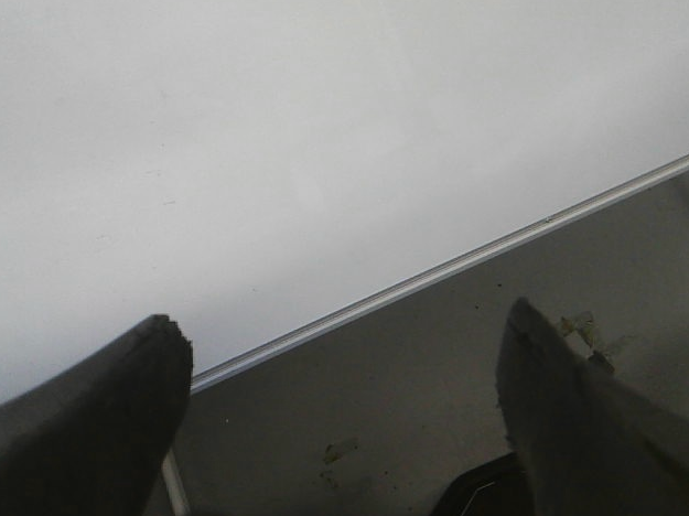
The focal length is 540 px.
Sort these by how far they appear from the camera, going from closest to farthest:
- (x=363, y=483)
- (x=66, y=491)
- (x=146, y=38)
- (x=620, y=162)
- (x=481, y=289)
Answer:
(x=66, y=491) → (x=146, y=38) → (x=620, y=162) → (x=363, y=483) → (x=481, y=289)

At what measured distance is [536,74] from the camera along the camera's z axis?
36.5 centimetres

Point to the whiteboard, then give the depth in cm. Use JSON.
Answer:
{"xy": [266, 138], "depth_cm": 33.6}

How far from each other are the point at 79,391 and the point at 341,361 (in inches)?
41.25

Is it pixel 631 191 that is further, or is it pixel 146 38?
pixel 631 191

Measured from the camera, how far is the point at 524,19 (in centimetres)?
33.8

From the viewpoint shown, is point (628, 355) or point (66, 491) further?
point (628, 355)

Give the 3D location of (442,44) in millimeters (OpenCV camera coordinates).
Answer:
(61, -133, 333)

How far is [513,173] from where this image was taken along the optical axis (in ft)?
1.360

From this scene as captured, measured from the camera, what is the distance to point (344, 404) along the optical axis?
108.6 cm

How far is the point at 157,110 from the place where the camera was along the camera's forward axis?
304mm

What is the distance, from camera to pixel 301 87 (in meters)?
0.323

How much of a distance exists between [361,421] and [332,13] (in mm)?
897

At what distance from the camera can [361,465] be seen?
1050 millimetres

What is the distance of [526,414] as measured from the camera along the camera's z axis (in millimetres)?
102

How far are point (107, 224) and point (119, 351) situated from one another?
269 millimetres

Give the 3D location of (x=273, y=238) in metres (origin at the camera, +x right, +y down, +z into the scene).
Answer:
(-0.050, -0.014, 0.385)

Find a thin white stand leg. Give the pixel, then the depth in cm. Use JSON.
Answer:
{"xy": [174, 491], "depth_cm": 98.6}

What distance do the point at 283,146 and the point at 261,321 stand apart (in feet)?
0.501
